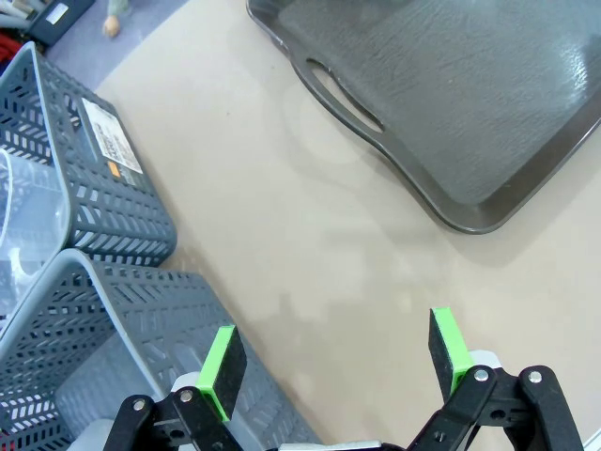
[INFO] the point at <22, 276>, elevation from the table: 3.9 cm.
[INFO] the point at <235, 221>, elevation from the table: 0.0 cm.
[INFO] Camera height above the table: 24.6 cm.
